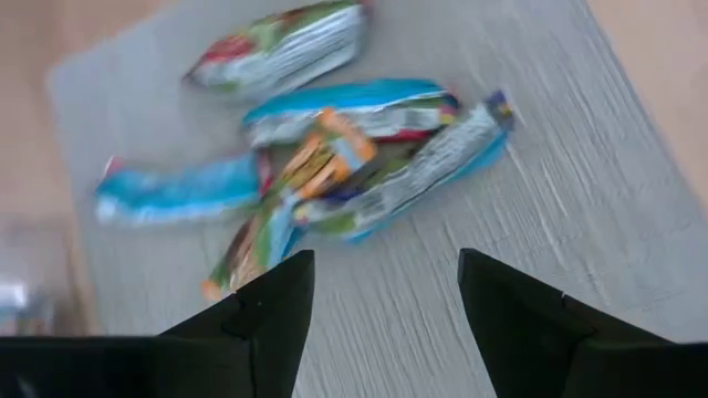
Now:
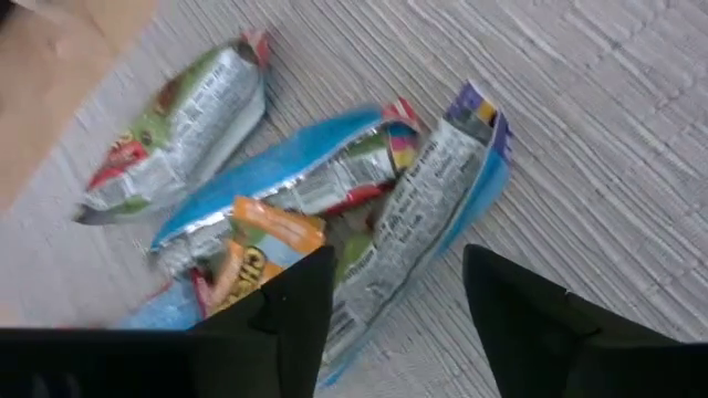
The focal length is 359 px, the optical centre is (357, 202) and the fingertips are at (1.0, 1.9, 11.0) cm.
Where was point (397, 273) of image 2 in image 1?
[422, 184]
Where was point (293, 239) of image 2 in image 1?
[356, 146]
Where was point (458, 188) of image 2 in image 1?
[476, 145]
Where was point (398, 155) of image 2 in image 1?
[444, 116]
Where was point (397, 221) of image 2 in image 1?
[433, 153]
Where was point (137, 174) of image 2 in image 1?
[241, 64]
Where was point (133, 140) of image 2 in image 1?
[243, 40]
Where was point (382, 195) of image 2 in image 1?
[424, 137]
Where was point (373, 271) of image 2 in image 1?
[405, 180]
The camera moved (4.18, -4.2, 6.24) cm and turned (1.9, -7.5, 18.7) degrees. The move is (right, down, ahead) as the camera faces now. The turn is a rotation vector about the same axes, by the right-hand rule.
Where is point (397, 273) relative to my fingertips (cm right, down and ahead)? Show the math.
In image 1: (422, 184)
Lens distortion: small
Without the rotation = (422, 184) rotated by (-1.9, 7.5, -18.7) degrees = (463, 167)
Disparity in y = 167 - 273 = -106 px
Pixels from centre = 167 - 202 = -35 px
Depth = (focal length * move down - pixels from centre * move ahead) / disparity = (359 * (-4.2) - (-35) * 6.24) / (-106) = (-1507.8 - (-218.4)) / (-106) = -1289.4 / (-106) = 12.2 cm
Right of the camera = (x - centre x) * depth / focal length = (397 - 357) * 12.2 / 359 = 1.4 cm
Down from the camera = (y - centre y) * depth / focal length = (273 - 202) * 12.2 / 359 = 2.4 cm
From the fingertips = (right, down, depth) - fingertips = (1.4, 2.4, 12.2) - (1.0, 1.9, 11.0) = (0.4, 0.5, 1.2) cm
Between the fingers? maybe
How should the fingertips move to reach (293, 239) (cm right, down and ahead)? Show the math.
In image 1: (356, 146)
Lens distortion: small
Without the rotation = (356, 146) rotated by (-1.9, 7.5, -18.7) degrees = (386, 153)
Disparity in x = 386 - 293 = 93 px
Pixels from centre = 386 - 357 = 29 px
Depth = (focal length * move right - pixels from centre * move ahead) / disparity = (359 * 4.18 - 29 * 6.24) / 93 = (1500.62 - 180.96) / 93 = 1319.66 / 93 = 14.2 cm
Right of the camera = (x - centre x) * depth / focal length = (293 - 357) * 14.2 / 359 = -2.5 cm
Down from the camera = (y - centre y) * depth / focal length = (239 - 202) * 14.2 / 359 = 1.5 cm
From the fingertips = (right, down, depth) - fingertips = (-2.5, 1.5, 14.2) - (1.0, 1.9, 11.0) = (-3.5, -0.4, 3.2) cm
Between the fingers? no
